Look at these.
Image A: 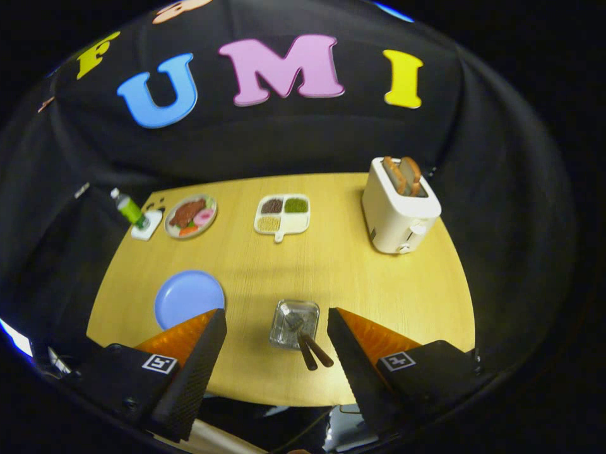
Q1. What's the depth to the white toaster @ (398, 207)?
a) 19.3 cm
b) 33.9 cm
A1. b)

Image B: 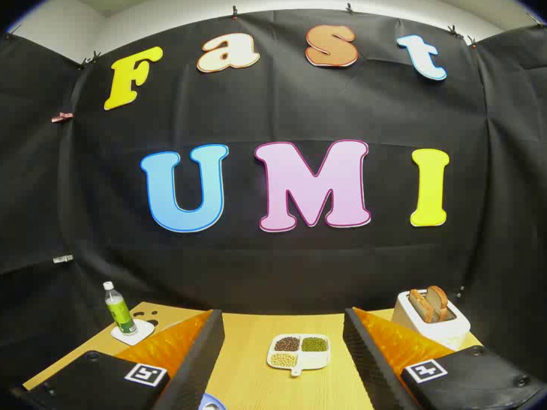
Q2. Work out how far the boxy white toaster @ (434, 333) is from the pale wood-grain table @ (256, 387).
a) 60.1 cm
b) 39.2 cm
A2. b)

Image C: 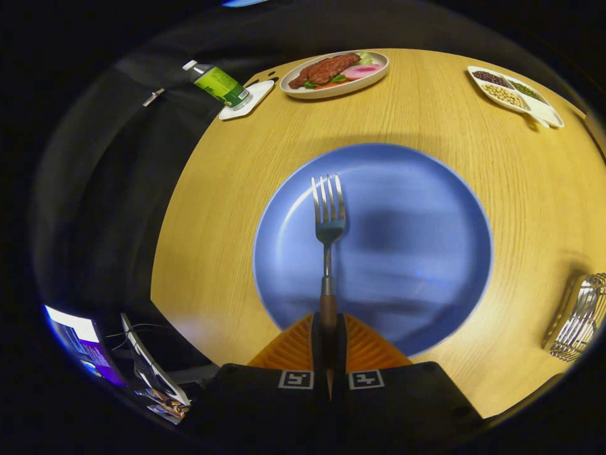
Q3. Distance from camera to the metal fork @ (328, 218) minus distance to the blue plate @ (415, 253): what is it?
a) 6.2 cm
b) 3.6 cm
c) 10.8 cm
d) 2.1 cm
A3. b)

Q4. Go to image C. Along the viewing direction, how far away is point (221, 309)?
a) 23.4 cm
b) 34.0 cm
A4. a)

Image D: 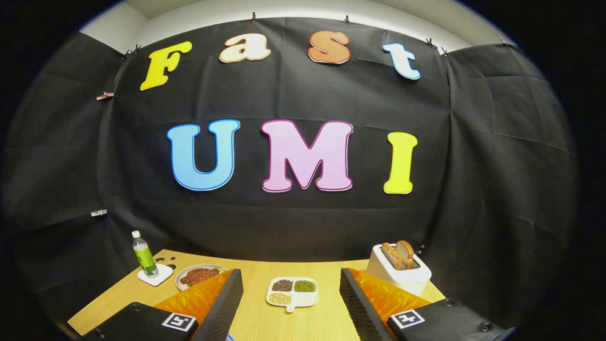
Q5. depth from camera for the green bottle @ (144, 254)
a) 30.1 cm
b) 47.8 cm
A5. b)

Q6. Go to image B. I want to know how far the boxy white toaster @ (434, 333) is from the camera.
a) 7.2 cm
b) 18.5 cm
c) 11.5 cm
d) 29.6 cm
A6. d)

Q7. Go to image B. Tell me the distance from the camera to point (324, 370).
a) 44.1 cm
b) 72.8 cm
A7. a)

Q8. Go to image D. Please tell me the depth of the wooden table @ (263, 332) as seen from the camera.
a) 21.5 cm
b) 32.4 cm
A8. b)

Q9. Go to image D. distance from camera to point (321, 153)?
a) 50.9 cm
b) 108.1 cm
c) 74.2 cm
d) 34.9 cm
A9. c)

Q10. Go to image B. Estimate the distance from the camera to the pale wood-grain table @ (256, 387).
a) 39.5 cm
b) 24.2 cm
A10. a)

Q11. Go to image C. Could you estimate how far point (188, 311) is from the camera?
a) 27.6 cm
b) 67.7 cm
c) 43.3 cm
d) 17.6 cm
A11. a)

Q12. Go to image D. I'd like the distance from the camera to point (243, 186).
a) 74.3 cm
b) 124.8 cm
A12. a)

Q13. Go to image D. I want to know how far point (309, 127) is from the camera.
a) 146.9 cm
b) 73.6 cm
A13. b)

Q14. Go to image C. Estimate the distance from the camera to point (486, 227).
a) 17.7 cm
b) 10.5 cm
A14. b)

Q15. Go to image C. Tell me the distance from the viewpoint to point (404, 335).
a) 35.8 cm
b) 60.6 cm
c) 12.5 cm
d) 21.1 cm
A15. c)

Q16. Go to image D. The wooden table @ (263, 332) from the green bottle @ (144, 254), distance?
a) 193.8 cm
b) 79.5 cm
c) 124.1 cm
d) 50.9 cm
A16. d)

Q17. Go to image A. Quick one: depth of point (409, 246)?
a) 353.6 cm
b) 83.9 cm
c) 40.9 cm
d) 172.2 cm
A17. c)

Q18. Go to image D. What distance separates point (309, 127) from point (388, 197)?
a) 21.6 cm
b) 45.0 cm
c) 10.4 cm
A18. b)

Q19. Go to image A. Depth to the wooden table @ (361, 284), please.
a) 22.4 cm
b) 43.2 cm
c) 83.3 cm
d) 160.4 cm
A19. b)

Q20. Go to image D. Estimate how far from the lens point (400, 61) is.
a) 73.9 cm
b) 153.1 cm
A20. a)

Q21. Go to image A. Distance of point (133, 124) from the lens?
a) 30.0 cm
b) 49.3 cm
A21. b)

